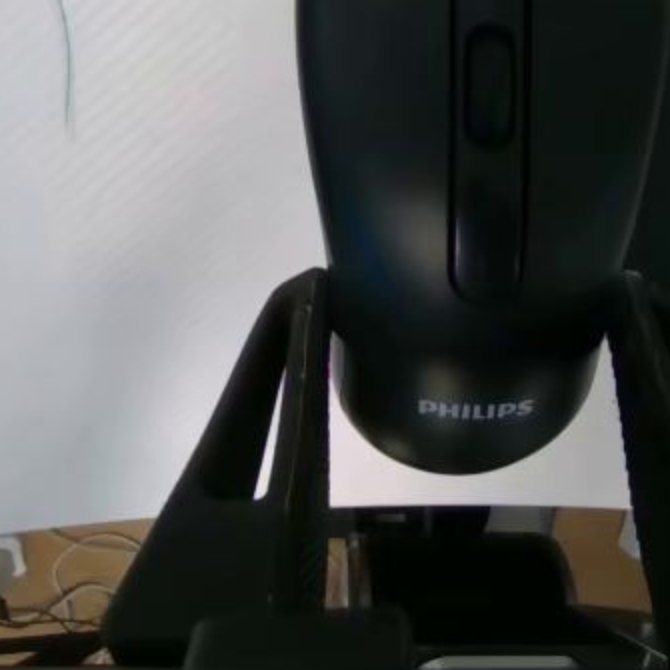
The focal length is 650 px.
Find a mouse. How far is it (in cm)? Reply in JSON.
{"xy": [483, 63], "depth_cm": 9.4}
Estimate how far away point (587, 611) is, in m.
0.49
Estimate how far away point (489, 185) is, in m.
0.10
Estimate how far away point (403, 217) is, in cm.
9.9
